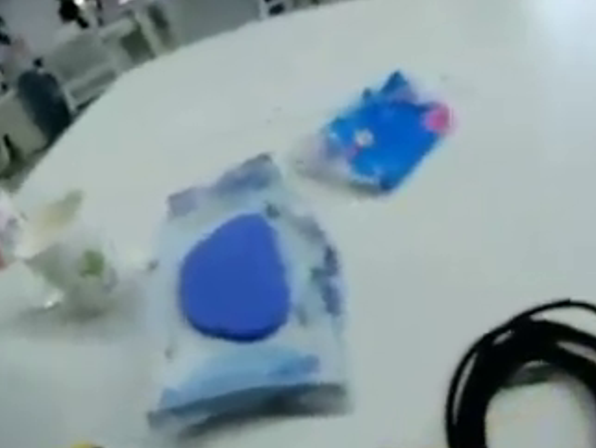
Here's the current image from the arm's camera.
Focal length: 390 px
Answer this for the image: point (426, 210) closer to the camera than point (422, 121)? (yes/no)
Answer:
yes
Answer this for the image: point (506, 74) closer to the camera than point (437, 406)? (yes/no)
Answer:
no
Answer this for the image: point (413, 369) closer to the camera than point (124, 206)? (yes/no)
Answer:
yes
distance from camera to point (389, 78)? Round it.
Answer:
35 cm
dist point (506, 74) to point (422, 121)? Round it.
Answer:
17 cm
